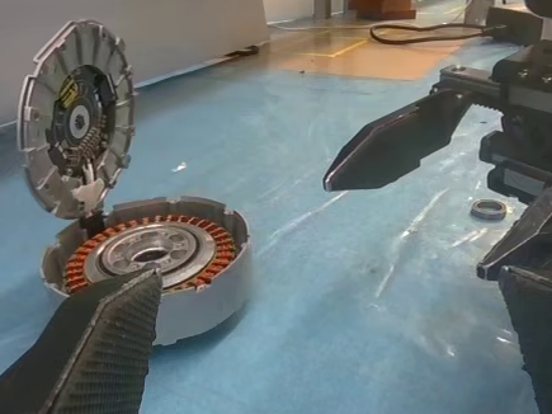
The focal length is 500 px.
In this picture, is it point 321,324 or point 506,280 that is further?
point 321,324

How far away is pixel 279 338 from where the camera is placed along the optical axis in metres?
0.211

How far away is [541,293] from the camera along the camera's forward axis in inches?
3.42

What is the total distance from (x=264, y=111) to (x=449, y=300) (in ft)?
1.156

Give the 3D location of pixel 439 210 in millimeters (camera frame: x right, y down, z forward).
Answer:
(101, 2, 306)

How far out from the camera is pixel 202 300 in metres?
0.198

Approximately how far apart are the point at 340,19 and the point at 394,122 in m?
1.006

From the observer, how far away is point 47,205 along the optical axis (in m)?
0.217

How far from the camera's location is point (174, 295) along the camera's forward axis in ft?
0.629

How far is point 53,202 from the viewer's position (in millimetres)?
221

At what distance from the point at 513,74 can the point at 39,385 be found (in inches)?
7.38

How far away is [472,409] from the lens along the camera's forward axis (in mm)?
166

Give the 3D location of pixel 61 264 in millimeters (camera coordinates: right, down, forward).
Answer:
(-98, 27, 227)

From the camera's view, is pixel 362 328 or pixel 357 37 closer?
pixel 362 328

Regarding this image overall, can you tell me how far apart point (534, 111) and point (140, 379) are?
0.168m

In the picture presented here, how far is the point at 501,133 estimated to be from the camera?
0.208 meters

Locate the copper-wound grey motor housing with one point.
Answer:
[152,263]

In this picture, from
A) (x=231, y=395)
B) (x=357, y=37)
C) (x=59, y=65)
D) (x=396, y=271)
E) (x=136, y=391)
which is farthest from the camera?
(x=357, y=37)
